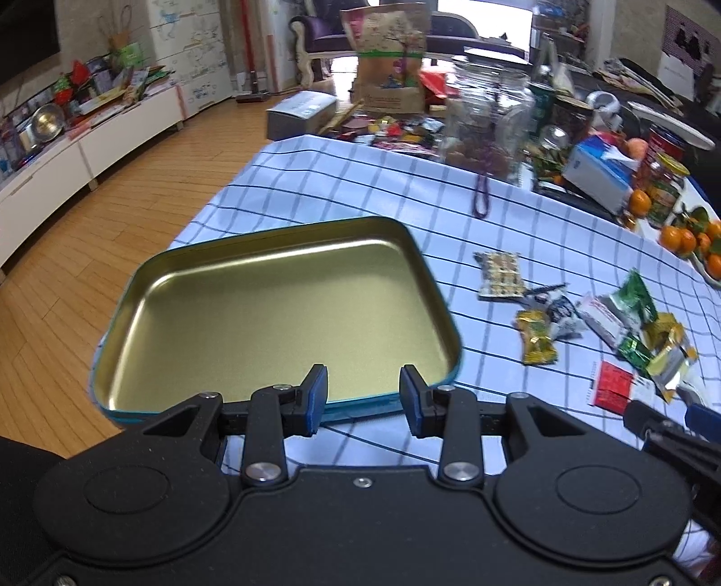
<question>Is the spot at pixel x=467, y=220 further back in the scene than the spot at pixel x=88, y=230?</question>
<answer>nope</answer>
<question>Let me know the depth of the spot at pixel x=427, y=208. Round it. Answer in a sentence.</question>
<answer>The depth at the spot at pixel x=427, y=208 is 39 centimetres.</answer>
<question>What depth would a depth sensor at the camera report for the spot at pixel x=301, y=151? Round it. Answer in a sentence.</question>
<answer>Measured from the camera, the spot at pixel x=301, y=151 is 43 centimetres away.</answer>
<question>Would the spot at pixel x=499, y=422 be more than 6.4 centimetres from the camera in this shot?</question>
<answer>yep</answer>
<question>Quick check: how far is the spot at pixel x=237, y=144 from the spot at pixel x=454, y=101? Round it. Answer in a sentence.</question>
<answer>The vector from the spot at pixel x=237, y=144 to the spot at pixel x=454, y=101 has a length of 132 centimetres.</answer>
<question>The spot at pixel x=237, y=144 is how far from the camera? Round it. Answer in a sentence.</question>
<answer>The distance from the camera to the spot at pixel x=237, y=144 is 140 centimetres.</answer>
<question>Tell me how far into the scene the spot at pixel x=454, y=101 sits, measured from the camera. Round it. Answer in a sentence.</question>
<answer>From the look of it, the spot at pixel x=454, y=101 is 38 centimetres from the camera.</answer>
